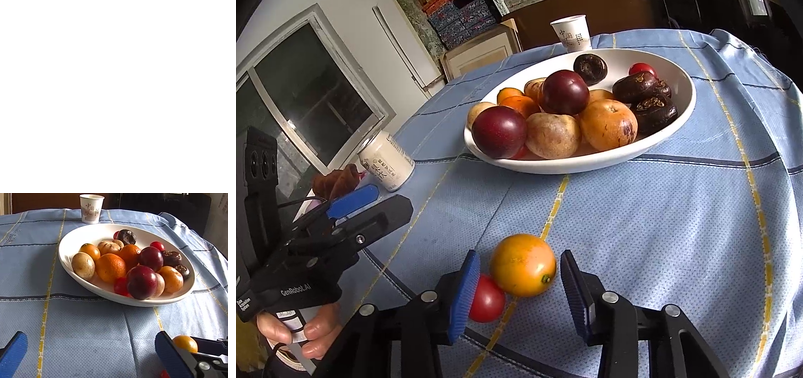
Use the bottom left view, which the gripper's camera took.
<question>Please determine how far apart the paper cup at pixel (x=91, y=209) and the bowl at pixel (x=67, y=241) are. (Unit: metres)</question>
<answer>About 0.194 metres</answer>
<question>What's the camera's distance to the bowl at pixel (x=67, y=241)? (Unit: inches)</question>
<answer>About 10.8 inches</answer>
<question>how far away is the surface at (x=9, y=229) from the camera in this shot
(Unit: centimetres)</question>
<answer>About 36.4 centimetres</answer>
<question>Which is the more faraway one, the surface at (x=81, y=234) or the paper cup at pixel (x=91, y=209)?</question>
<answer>The paper cup at pixel (x=91, y=209)</answer>
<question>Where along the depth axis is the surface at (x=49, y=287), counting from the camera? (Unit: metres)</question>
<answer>About 0.222 metres</answer>
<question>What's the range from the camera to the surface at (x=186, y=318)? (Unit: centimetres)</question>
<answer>About 22.9 centimetres</answer>
